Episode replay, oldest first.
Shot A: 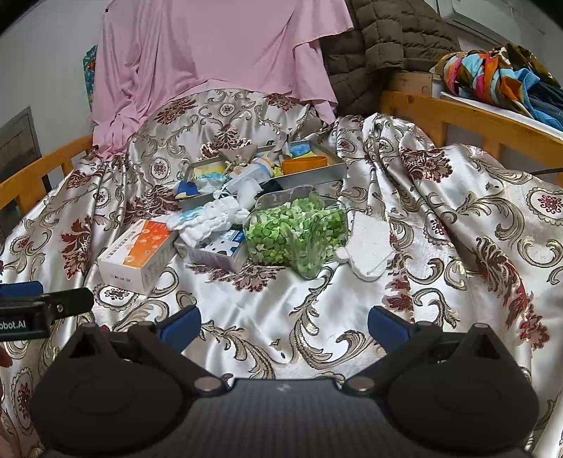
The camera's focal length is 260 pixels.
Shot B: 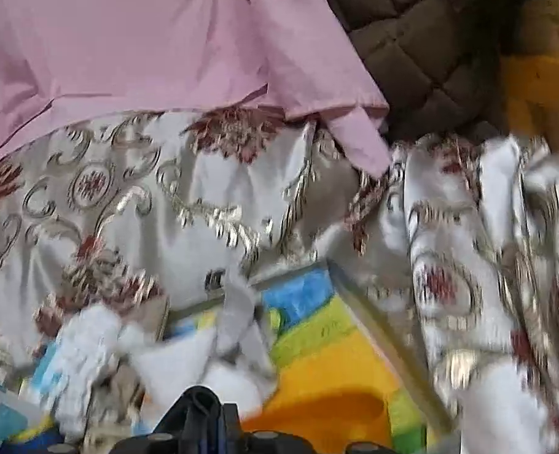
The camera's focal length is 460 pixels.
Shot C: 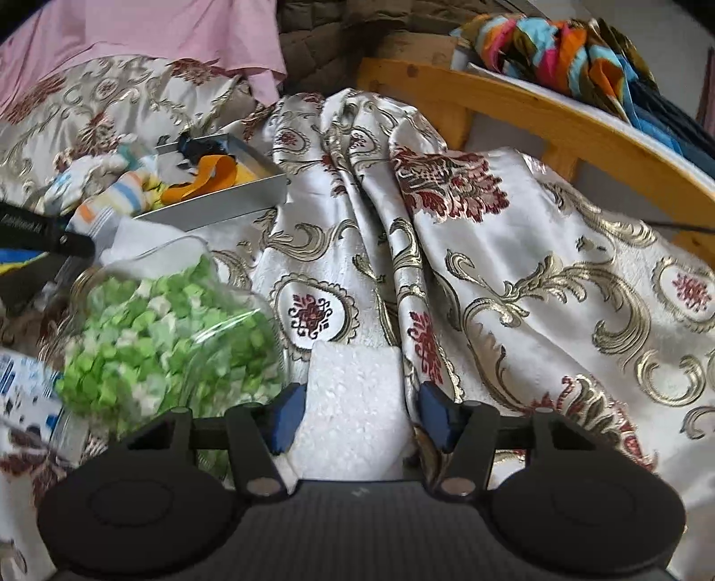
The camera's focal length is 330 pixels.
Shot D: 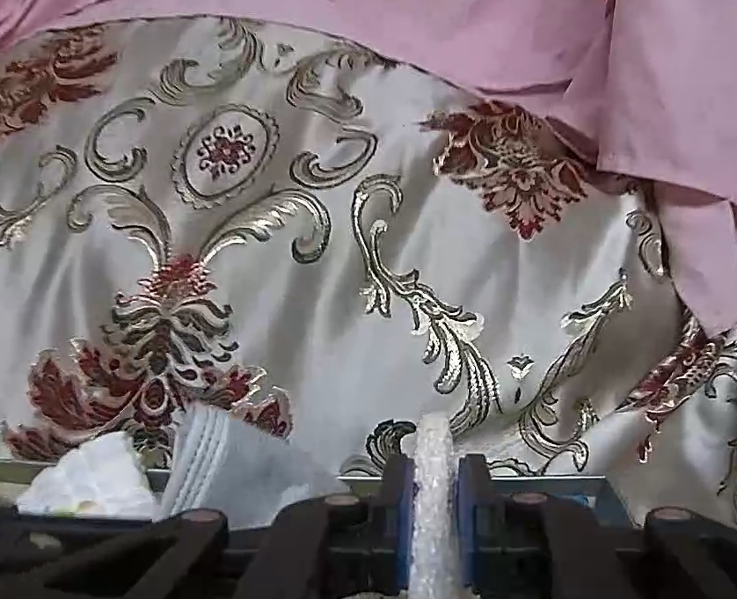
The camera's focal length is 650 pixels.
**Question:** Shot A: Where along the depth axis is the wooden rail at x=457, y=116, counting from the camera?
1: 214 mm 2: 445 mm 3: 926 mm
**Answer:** 2

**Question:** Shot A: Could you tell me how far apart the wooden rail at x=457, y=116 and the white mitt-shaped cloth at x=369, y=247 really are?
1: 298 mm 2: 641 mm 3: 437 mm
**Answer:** 3

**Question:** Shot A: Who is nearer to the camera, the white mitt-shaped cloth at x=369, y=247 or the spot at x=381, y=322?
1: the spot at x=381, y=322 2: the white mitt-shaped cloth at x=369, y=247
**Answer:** 1

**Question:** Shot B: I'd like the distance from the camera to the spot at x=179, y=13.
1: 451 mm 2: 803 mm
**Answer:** 2

